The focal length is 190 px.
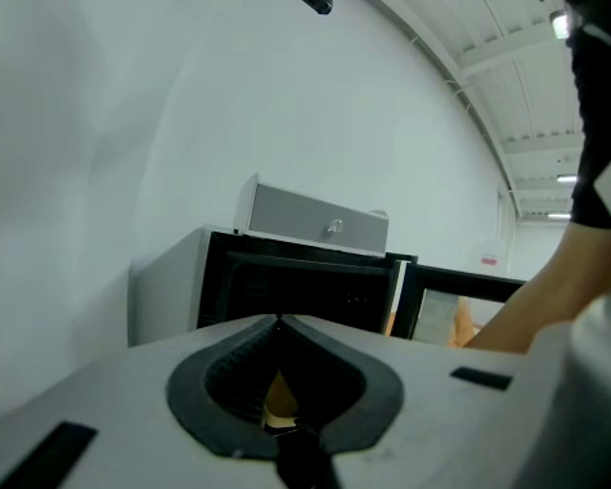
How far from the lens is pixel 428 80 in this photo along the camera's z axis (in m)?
1.413

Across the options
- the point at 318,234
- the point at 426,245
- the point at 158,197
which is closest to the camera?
the point at 318,234

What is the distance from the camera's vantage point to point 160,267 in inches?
18.18

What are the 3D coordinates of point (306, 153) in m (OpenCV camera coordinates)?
(0.012, -0.351, 0.704)

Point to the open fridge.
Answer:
[292, 287]

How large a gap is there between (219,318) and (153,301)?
40.4 centimetres

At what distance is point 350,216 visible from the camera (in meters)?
0.292

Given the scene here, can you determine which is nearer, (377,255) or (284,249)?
(284,249)

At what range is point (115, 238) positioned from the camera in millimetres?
354

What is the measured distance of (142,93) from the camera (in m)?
0.326

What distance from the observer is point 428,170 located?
125.3 centimetres

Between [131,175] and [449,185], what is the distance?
2052 mm

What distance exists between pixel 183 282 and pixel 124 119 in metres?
0.505

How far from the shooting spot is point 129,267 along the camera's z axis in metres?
0.385

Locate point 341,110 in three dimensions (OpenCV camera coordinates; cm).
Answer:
(19.1, -62.7, 79.1)

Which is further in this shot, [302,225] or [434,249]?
[434,249]

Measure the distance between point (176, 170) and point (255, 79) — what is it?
1.516ft

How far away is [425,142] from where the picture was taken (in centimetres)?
123.4
